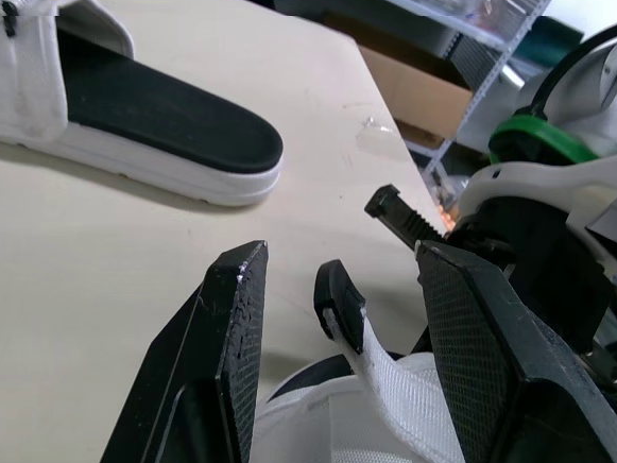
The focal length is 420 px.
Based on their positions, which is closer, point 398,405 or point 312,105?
point 398,405

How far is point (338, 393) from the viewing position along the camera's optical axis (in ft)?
0.361

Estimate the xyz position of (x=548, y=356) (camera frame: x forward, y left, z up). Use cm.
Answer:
(6.0, -3.5, -1.8)

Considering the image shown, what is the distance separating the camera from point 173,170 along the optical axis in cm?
22.8

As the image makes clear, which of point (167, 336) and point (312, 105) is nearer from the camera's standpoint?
point (167, 336)

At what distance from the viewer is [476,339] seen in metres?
0.069

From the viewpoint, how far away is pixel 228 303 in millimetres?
70

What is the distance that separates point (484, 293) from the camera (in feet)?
0.231

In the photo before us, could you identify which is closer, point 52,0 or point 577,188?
point 577,188

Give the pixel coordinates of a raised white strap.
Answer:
[394, 388]

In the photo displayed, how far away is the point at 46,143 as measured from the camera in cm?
21.1

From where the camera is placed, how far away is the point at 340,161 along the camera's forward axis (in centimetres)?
33.8

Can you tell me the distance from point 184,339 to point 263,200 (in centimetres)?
20.8

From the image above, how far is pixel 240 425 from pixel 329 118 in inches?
13.74

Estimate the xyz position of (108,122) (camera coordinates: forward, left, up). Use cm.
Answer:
(21.5, 10.6, 5.8)

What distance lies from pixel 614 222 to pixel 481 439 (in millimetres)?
93

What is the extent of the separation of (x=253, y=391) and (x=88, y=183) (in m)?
0.187

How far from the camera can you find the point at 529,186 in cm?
15.0
